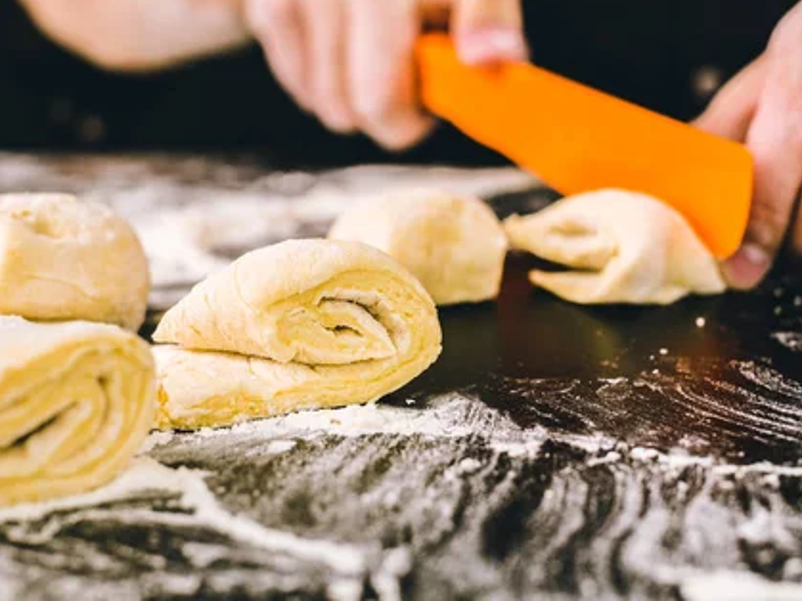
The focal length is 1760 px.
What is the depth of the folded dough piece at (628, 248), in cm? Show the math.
Edges: (511, 247), (706, 248)
True size ~ 6.3 cm
Size in pixels = sqrt((706 - 511)**2 + (248 - 247)**2) = 195 px
Distance from the camera = focal length * true size / size in pixels = 1760 * 6.3 / 195 = 56.9 cm
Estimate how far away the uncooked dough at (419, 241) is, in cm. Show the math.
Edges: (353, 203), (499, 292)
True size ~ 5.5 cm
Size in pixels = sqrt((499 - 353)**2 + (292 - 203)**2) = 171 px
Distance from the camera = focal length * true size / size in pixels = 1760 * 5.5 / 171 = 56.6 cm
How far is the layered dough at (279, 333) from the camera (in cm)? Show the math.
Edges: (152, 351), (436, 307)
True size ~ 7.9 cm
Size in pixels = sqrt((436 - 152)**2 + (351 - 307)**2) = 287 px
Distance from the camera = focal length * true size / size in pixels = 1760 * 7.9 / 287 = 48.4 cm
